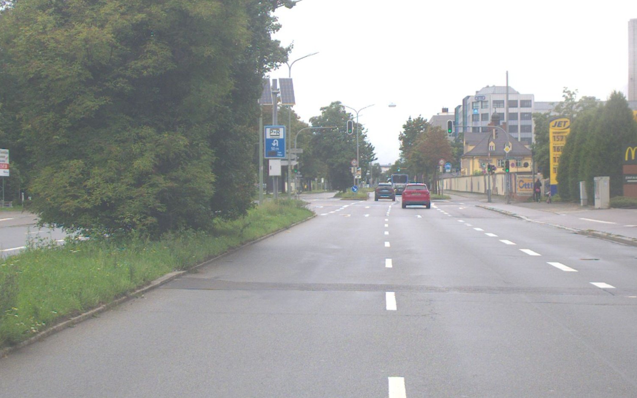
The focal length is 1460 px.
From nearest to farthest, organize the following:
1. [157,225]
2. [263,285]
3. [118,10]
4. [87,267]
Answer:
[87,267] < [263,285] < [157,225] < [118,10]

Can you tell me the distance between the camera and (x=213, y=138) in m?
26.7

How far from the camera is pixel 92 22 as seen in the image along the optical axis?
2621 cm

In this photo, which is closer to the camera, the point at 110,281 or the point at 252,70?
the point at 110,281

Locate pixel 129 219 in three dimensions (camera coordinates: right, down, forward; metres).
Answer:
(-3.26, 0.36, 25.21)

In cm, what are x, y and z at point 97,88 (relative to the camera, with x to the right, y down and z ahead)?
(-385, -191, 2549)

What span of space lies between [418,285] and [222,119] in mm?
8034

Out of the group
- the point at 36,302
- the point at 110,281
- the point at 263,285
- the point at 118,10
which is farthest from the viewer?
the point at 118,10

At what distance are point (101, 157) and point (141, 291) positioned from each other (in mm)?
8009

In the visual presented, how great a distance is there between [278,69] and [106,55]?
8.30 metres

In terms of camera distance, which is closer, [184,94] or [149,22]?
[149,22]

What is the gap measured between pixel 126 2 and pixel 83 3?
0.77m

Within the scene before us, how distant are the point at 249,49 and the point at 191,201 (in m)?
3.10

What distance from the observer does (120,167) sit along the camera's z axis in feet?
83.5

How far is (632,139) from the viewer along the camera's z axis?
3130 inches

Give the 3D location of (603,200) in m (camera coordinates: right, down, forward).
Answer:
(15.61, 0.08, 80.20)

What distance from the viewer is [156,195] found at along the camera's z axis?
24788 millimetres

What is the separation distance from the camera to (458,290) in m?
21.2

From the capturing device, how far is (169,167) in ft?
84.8

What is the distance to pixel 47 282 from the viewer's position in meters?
16.4

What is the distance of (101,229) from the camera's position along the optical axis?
992 inches

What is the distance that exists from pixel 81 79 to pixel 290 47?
802cm
